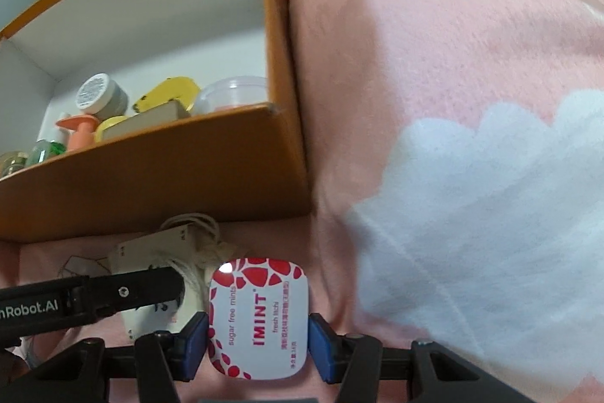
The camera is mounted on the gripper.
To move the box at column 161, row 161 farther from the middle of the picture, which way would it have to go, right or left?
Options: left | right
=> left
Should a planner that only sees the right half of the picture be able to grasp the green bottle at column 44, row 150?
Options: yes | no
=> no
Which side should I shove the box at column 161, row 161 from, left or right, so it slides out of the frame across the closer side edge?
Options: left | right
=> right
